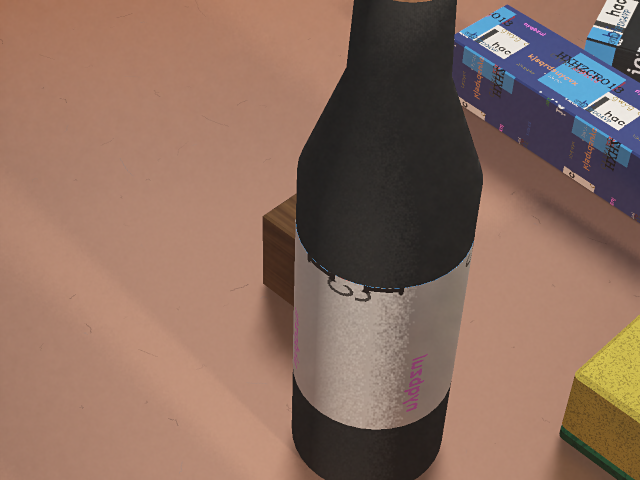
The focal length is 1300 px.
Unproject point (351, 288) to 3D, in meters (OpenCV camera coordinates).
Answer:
(0.010, 0.016, 0.417)

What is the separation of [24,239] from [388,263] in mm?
237

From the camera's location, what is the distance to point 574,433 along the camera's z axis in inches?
19.92

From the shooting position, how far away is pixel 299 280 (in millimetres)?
440

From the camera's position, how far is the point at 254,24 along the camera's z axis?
2.308 feet

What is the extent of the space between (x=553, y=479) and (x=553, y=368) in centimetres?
5.6

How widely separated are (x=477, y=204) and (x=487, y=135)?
23.7cm

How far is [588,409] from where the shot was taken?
492 mm

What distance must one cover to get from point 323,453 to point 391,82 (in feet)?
0.561

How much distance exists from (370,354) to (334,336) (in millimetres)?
14

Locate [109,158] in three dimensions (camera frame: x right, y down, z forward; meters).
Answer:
(-0.101, -0.039, 0.624)

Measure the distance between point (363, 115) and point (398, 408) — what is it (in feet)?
0.406

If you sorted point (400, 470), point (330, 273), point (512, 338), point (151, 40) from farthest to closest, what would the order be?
point (151, 40) → point (512, 338) → point (400, 470) → point (330, 273)

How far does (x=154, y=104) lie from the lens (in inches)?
25.73

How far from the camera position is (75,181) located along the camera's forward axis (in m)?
0.612

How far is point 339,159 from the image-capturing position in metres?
0.393

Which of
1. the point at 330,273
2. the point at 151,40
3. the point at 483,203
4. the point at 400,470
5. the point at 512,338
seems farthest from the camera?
the point at 151,40

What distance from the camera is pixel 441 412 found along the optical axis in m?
0.484

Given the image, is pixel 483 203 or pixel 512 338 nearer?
pixel 512 338

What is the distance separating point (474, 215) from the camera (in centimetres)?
41.4

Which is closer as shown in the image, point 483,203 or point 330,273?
point 330,273

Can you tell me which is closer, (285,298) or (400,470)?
(400,470)

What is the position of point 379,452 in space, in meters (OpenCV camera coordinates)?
(0.022, 0.078, 0.477)
